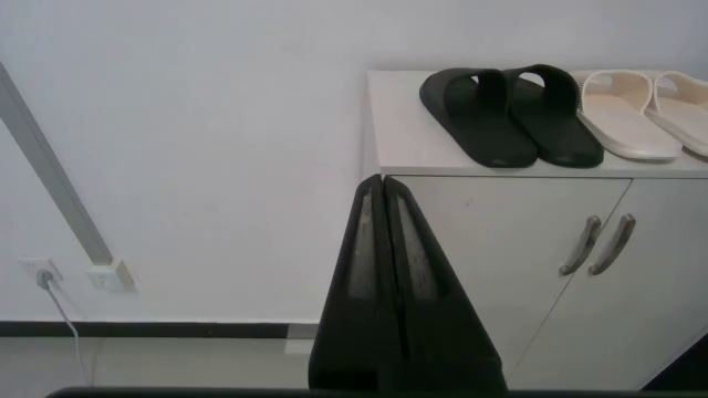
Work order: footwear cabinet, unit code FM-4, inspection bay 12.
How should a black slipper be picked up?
Grip it by the strap and lift it straight up, clear of the slippers beside it.

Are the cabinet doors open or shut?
The cabinet doors are shut.

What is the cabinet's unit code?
FM-4

Find the depth of the black slippers @ (511, 115).
Roughly 38.0 centimetres

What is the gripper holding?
The gripper isn't holding anything.

Which sits in front relative to the camera, the spot at (77, 239) or the spot at (530, 262)?
The spot at (530, 262)

